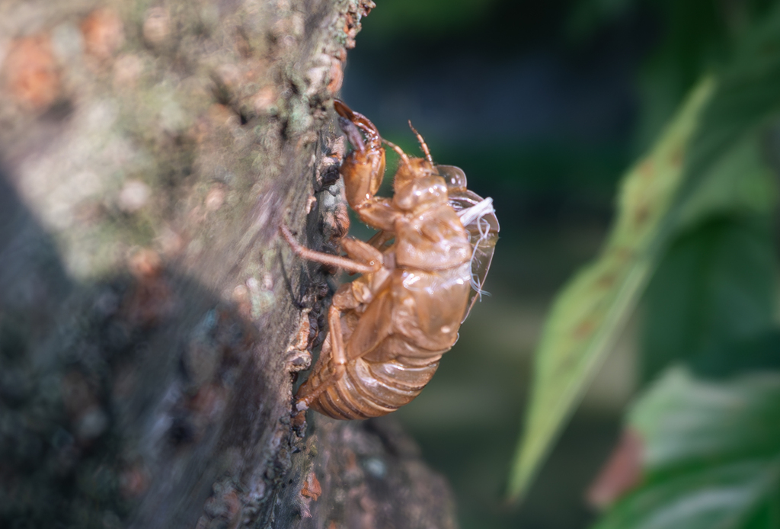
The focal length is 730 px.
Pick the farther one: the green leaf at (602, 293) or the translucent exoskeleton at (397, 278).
The green leaf is farther.
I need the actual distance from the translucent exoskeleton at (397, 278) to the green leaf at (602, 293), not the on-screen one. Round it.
5 cm
